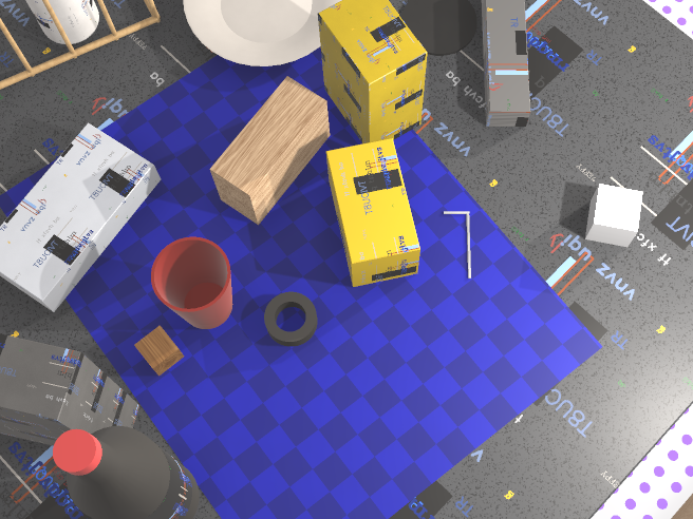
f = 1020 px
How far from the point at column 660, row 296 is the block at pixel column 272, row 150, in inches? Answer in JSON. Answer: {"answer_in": 17.0}
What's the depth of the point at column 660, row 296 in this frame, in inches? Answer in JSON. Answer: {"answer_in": 41.8}
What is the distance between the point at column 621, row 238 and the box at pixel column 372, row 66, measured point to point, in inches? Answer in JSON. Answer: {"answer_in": 12.6}
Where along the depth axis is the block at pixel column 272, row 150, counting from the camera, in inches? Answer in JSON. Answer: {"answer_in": 40.9}
